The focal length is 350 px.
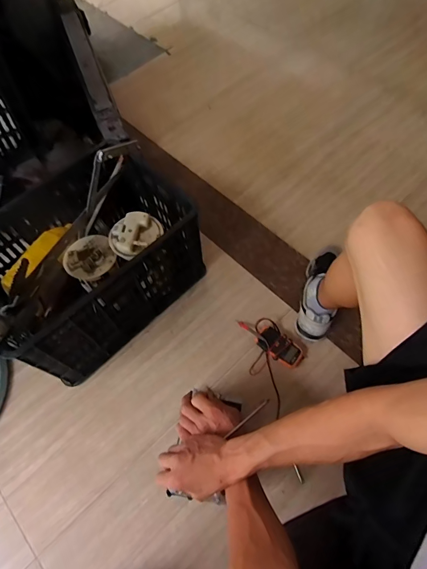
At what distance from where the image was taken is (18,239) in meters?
0.88

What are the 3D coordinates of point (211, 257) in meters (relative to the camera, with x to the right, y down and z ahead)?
(-0.007, -0.080, 1.035)

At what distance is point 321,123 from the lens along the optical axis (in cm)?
124.9

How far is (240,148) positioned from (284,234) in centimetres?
39.5

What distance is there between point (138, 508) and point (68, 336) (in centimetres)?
39.0

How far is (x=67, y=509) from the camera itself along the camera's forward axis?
0.76 metres

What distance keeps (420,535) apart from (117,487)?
0.60m

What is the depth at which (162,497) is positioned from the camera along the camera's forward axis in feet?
2.47

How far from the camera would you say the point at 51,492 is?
782 mm

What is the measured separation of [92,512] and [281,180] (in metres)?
1.04

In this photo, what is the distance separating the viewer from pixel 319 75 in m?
1.36

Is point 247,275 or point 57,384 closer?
point 57,384

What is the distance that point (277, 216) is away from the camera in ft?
3.61

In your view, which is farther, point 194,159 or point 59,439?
point 194,159

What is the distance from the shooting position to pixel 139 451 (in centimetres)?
80.7

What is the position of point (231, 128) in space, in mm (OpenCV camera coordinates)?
(64, -563, 1281)

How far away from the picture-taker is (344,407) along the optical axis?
42.2cm

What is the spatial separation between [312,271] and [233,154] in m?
0.56

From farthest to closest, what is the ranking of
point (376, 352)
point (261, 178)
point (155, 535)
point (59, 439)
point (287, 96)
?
1. point (287, 96)
2. point (261, 178)
3. point (59, 439)
4. point (155, 535)
5. point (376, 352)

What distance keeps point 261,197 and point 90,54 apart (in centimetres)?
80.7

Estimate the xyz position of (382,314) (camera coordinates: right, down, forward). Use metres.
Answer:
(0.235, 0.042, 0.494)

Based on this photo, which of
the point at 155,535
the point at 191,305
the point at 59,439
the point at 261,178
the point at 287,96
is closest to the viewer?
the point at 155,535
